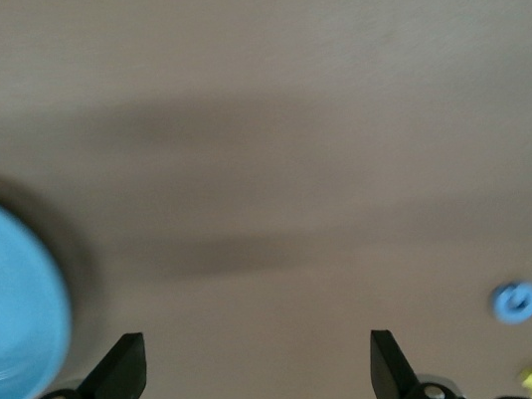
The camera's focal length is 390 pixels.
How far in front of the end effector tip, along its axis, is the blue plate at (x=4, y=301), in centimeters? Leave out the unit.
12.5

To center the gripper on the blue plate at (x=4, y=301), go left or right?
left

